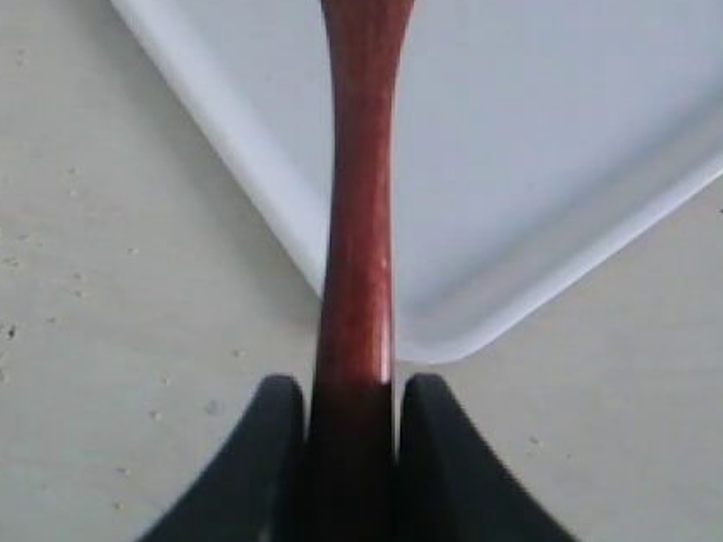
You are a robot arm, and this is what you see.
Input: how far away is the point at (129, 477) from the camera in this shot
Use millimetres. Number only.
Output: 272
Input: how far away is the point at (426, 361) from the camera in this shot
Use millimetres. Number only.
Output: 261
Input: how far away is the point at (643, 33) from the camera in this shot
Use millimetres. Number only.
Output: 290
Input: how far away is the point at (564, 218) from the camera in this shot
Use millimetres. Number only.
Output: 275
Input: how far away is the point at (255, 535) from the camera in this shot
Use millimetres. Number only.
Output: 79
